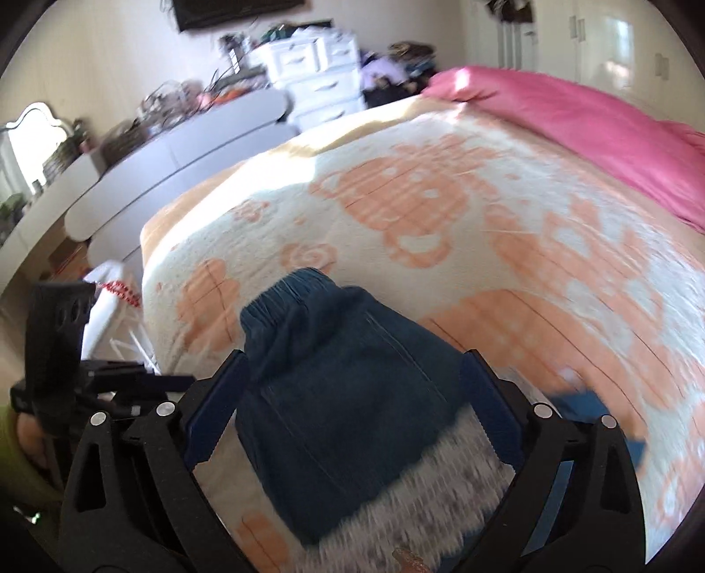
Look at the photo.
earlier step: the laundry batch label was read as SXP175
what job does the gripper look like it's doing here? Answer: handling or folding clothes on a bed
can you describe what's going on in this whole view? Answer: it's a bedroom seen through a wide-angle camera, with a two-fingered gripper over a bed that has a patterned orange and cream cover. a dark blue piece of clothing with a grey patterned part lies on the bed near the gripper. white furniture with lots of clutter on top runs along the wall behind.
Which is closer to the camera if you compare the surface at column 168, row 186 and the surface at column 372, row 304? Answer: the surface at column 372, row 304
Need depth of the grey table at column 176, row 150 from the camera. Round it. Write numbers in words. Answer: thirty-five inches
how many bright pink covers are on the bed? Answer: there's one bright pink cover on the bed.
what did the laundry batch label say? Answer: the laundry batch label said SXP175.
How much distance lies between the surface at column 372, row 304 and the surface at column 352, row 195, point to point? Round it. Write numbers in words. Answer: eight inches
Length of the straight line joining the grey table at column 176, row 150 and the spot at column 348, row 397? Round it. Write numbers in words. Answer: forty-seven inches
